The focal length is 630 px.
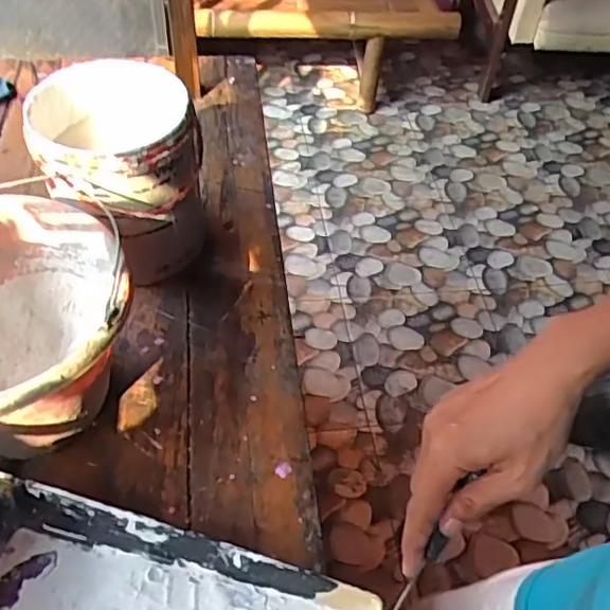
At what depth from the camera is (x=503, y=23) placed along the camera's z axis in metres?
2.363

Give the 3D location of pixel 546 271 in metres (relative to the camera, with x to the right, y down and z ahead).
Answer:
(0.712, -0.098, 1.842)

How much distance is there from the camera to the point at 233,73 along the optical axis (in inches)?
42.75

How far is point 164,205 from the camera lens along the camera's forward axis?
2.261ft

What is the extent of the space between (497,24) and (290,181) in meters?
1.098

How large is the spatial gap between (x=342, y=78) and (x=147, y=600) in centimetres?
230.6

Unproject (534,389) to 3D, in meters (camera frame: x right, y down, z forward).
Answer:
(0.127, 0.047, 0.348)

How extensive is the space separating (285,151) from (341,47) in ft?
1.741

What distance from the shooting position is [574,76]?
2489mm

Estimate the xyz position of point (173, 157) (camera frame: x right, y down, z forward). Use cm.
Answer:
(-13.6, -15.2, 64.4)

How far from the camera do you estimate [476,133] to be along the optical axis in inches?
89.82

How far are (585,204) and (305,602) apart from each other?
1877mm

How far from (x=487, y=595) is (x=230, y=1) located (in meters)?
2.071

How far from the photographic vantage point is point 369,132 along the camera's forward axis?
7.306 feet

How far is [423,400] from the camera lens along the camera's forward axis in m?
1.525

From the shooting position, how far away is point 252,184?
2.872 feet

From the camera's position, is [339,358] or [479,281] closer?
[339,358]

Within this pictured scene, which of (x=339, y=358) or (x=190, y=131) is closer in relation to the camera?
(x=190, y=131)

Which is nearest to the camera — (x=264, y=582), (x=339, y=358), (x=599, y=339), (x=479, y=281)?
(x=599, y=339)

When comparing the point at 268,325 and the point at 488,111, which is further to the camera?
the point at 488,111

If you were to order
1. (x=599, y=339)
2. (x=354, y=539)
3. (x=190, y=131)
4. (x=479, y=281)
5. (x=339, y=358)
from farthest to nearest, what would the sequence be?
(x=479, y=281), (x=339, y=358), (x=354, y=539), (x=190, y=131), (x=599, y=339)

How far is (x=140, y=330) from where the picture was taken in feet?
2.303

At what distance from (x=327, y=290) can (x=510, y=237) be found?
0.625 m
